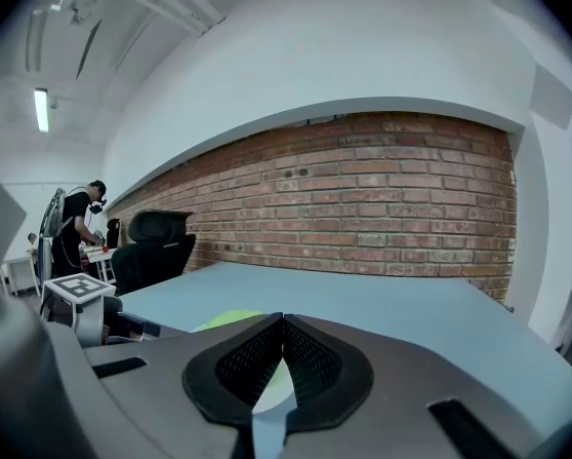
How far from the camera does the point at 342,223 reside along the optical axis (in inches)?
23.47

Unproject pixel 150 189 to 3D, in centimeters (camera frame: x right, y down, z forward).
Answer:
(-129.7, -39.7, 117.8)

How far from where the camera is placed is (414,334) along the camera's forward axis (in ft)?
0.756

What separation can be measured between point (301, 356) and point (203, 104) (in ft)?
3.602

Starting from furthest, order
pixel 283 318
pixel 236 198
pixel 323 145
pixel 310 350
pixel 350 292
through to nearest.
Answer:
pixel 236 198, pixel 323 145, pixel 350 292, pixel 283 318, pixel 310 350

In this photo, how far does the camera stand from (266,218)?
0.723 m

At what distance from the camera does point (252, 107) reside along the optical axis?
0.565 m

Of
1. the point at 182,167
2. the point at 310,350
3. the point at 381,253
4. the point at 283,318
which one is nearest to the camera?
the point at 310,350

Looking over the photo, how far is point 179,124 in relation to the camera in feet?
2.507

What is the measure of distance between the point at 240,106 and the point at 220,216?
0.567 metres

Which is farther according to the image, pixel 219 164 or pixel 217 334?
pixel 219 164

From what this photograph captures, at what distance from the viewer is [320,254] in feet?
2.086

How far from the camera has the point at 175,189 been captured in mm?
993

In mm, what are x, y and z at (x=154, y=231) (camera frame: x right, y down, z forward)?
(-559, 4, 539)

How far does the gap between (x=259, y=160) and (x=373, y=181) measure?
51.7 cm

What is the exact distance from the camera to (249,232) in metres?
0.763

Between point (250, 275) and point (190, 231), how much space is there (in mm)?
625

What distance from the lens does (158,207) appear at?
3.689 ft

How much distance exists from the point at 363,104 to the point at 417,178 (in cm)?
33.9

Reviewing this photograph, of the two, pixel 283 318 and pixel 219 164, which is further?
pixel 219 164

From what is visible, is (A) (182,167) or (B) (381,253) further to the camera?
(A) (182,167)

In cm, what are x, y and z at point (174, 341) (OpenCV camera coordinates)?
(-5.7, 5.7, 5.8)

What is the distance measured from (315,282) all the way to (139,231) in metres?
0.729
